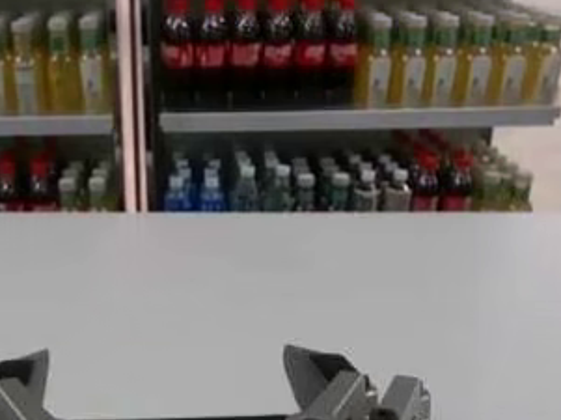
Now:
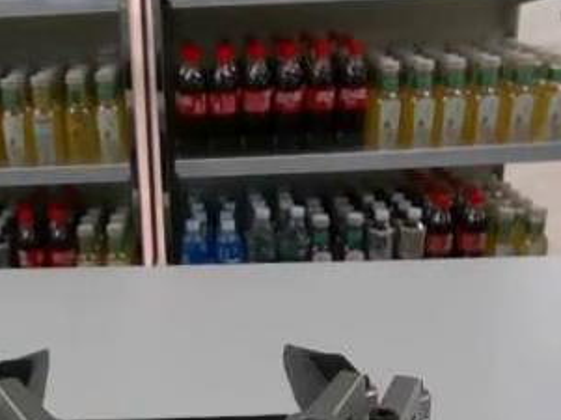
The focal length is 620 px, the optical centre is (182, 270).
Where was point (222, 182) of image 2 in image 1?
[208, 137]
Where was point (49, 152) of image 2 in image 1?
[30, 101]
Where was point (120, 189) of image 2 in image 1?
[103, 143]
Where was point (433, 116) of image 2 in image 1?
[423, 76]
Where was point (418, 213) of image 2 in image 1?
[404, 175]
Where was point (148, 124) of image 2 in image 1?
[132, 76]
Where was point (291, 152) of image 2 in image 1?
[278, 108]
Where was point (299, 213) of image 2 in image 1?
[284, 172]
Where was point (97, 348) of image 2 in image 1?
[70, 296]
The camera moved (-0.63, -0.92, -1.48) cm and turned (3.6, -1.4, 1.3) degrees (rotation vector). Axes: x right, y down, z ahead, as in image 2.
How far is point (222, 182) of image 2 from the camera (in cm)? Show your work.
Match in image 1: (208, 137)
Lens distortion: small
With the camera's turn undone = (208, 137) rotated by (-3.6, 1.4, -1.3) degrees = (220, 176)
Disparity in y = 176 - 182 = -6 px, too small to triangulate
Estimated depth: about 163.4 cm
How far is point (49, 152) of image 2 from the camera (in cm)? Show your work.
Match in image 1: (30, 101)
Lens distortion: small
With the camera's turn undone = (30, 101) rotated by (-3.6, 1.4, -1.3) degrees = (45, 146)
Disparity in y = 146 - 152 = -6 px, too small to triangulate
Estimated depth: about 139.3 cm
